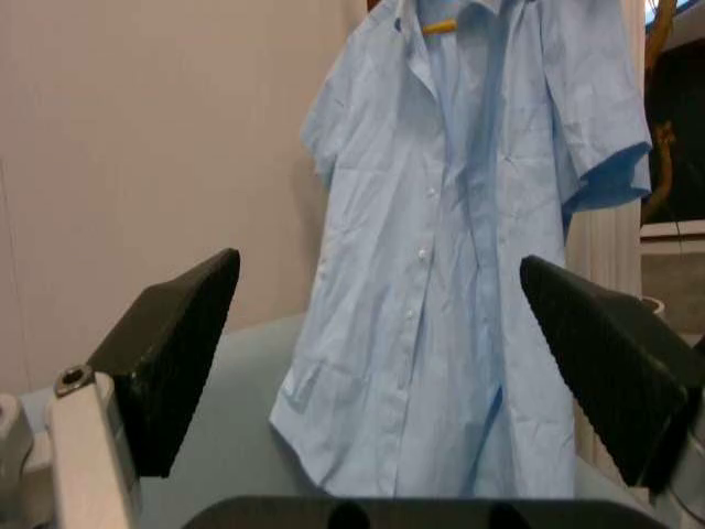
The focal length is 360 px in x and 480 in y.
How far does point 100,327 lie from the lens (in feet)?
2.03

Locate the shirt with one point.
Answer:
[464,243]

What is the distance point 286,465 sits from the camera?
2.215 feet
